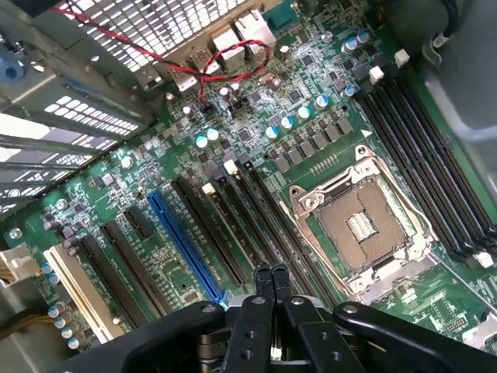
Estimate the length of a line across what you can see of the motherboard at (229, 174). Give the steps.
Real size: about 29.3 cm
Opposite edges: (79, 173), (477, 176)
Apparent size = sqrt((477 - 79)^2 + (176 - 173)^2) = 398 px
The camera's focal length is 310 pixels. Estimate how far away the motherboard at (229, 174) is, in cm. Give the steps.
Distance from the camera = focal length * real size / apparent size = 310 * 29.3 / 398 = 22.8 cm
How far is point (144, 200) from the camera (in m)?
0.226
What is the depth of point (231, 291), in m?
0.229
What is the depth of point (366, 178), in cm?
21.9
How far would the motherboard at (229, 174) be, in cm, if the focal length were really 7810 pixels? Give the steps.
Distance from the camera = focal length * real size / apparent size = 7810 * 29.3 / 398 = 575.0 cm
